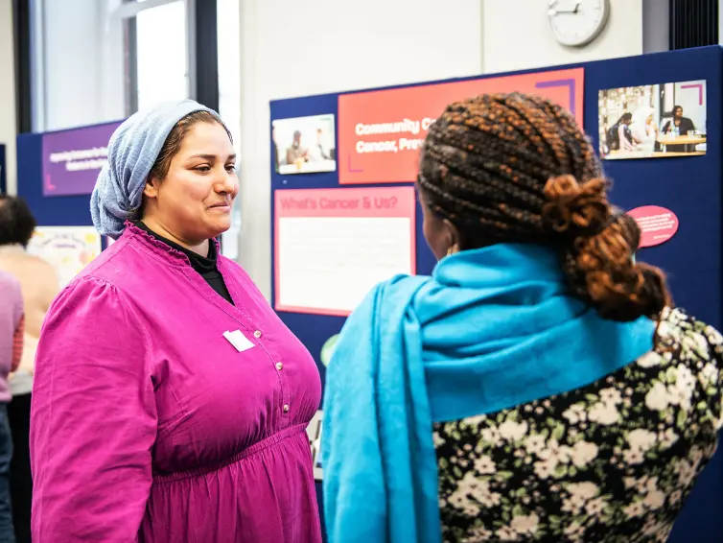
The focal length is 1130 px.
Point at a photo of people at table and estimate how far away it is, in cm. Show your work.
Location: (653, 121)
Edge pixels: (598, 128), (706, 115)
Apparent size = √((706 - 598)² + (128 - 115)²) = 109 px
Actual size ≈ 29.0 cm
Depth = focal length · actual size / apparent size = 1130 · 29.0 / 109 = 300.6 cm
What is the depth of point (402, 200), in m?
3.553
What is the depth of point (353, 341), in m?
2.142
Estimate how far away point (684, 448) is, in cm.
208.8
